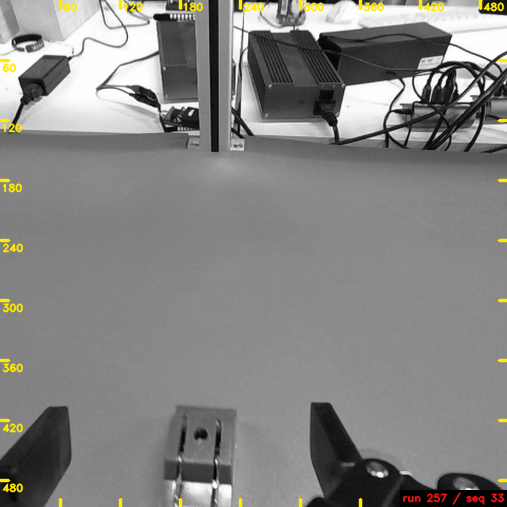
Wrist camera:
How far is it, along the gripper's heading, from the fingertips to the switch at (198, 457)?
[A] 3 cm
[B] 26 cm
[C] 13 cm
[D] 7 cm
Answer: D
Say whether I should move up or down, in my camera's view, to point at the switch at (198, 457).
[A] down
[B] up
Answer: A
